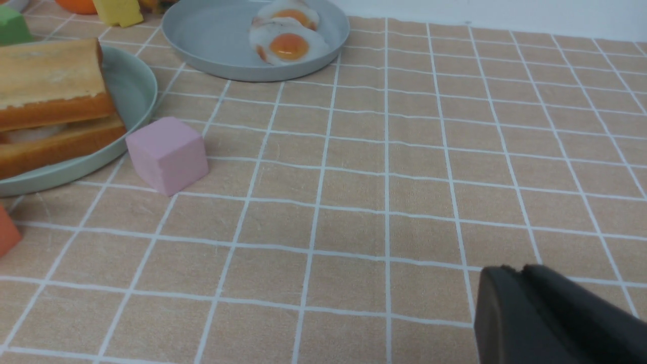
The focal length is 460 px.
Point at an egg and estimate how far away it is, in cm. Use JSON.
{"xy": [286, 43], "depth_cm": 45.2}
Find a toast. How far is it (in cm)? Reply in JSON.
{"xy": [54, 92], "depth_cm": 30.5}
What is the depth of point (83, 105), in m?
0.306
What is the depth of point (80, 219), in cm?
29.1
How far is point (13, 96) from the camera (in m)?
0.298
